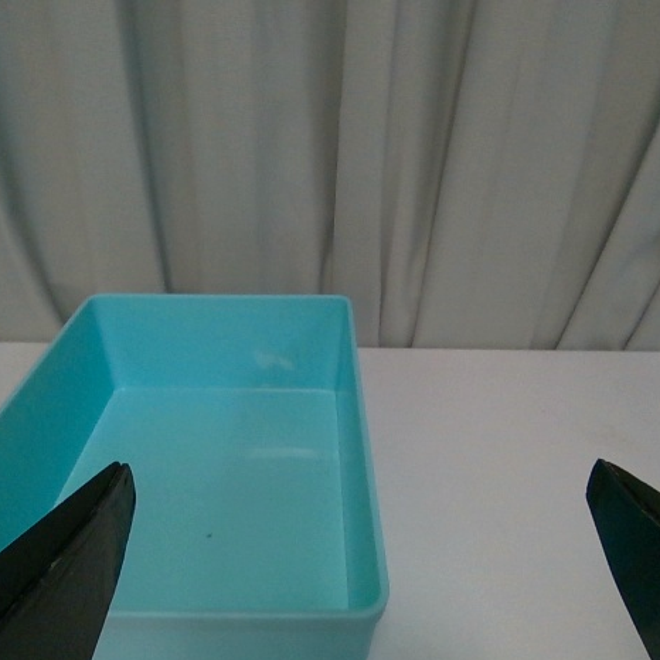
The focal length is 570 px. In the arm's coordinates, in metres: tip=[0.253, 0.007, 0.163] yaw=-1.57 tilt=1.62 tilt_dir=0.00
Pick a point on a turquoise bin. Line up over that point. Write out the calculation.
Turquoise bin: pixel (363, 468)
Where the gripper would land: below the picture
Gap right in the picture ≈ 0.031 m
Gap up in the picture ≈ 0.180 m
Picture right, in the arm's axes = (cos(yaw), sin(yaw)) = (cos(-1.57), sin(-1.57)) = (0.001, -1.000)
Picture up, in the arm's axes = (-sin(yaw), cos(yaw)) = (1.000, 0.001)
Move = gap right × picture right + gap up × picture up = 0.031 × (0.001, -1.000) + 0.180 × (1.000, 0.001) = (0.180, -0.031) m
New position = tip + move = (0.253, 0.007) + (0.180, -0.031) = (0.433, -0.024) m
Distance to move = √(0.180² + (-0.031)²) = 0.183 m
Lined up to begin with (within 0.02 m)? 0.183 ≥ 0.02, so no
